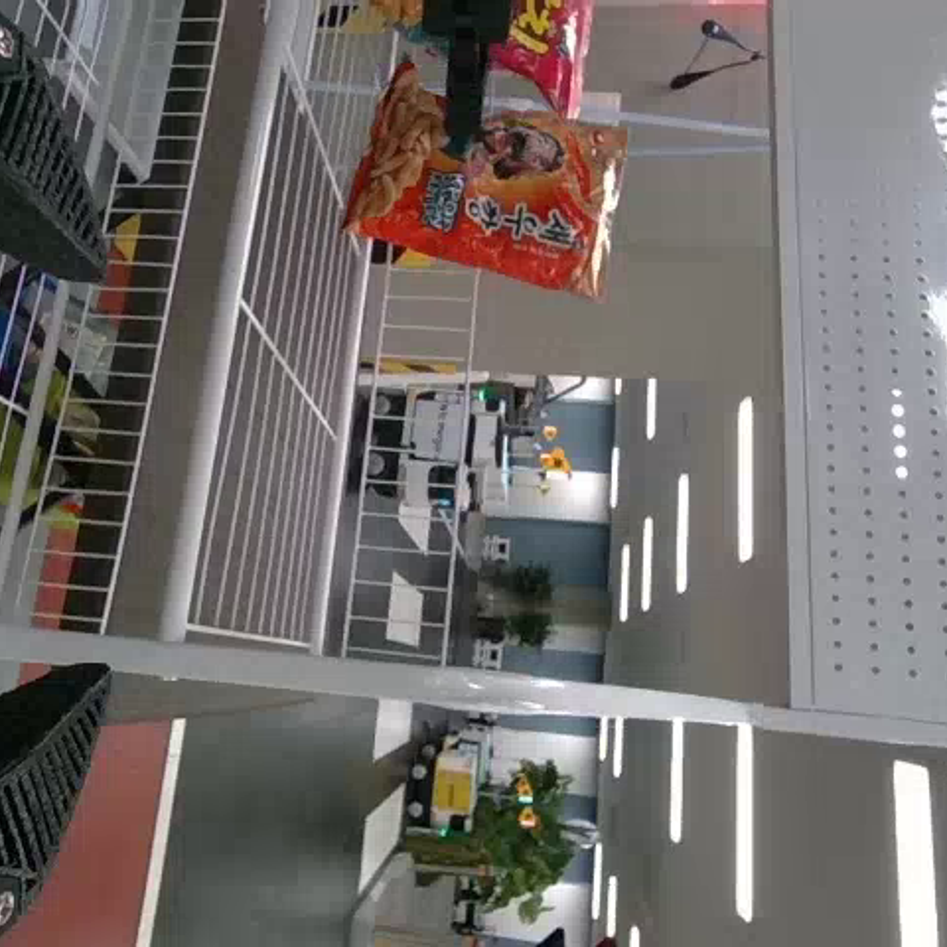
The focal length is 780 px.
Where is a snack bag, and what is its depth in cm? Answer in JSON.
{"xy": [521, 208], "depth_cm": 61.8}
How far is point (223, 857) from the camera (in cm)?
300.2
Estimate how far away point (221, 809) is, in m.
2.961
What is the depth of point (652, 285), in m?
1.892
